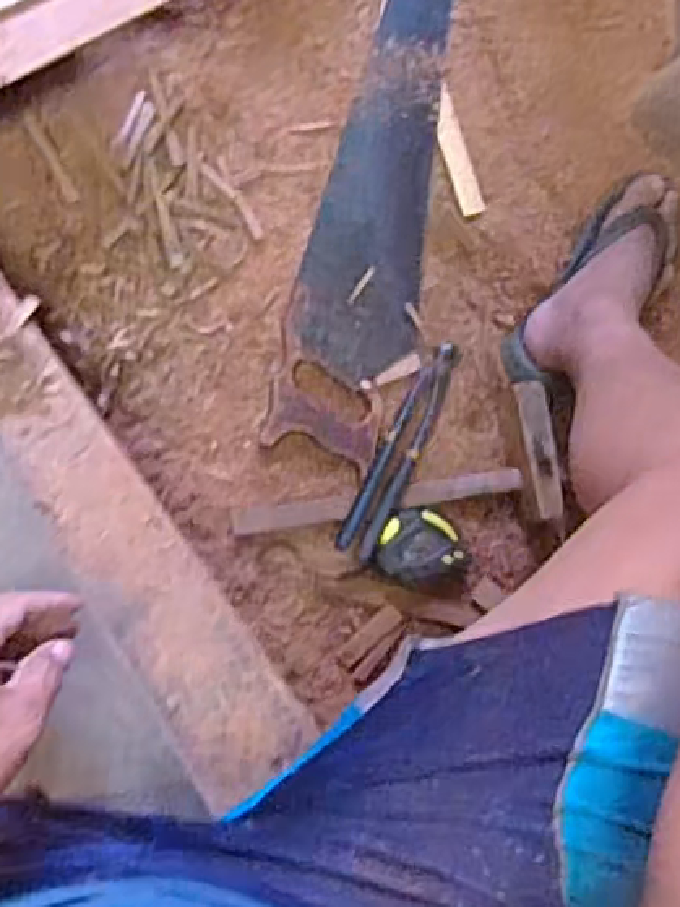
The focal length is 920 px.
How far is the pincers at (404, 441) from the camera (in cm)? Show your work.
Edge pixels: (451, 344), (350, 560)
True span ≈ 22.2 cm
Span in the image = sqrt((451 - 350)^2 + (560 - 344)^2) = 238 px
Distance from the camera = focal length * true span / span in the image = 920 * 22.2 / 238 = 85.8 cm
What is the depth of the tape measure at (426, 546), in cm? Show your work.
Edge pixels: (372, 556), (469, 556)
True span ≈ 9.0 cm
Span in the image = 469 - 372 = 97 px
Distance from the camera = focal length * true span / span in the image = 920 * 9.0 / 97 = 85.4 cm
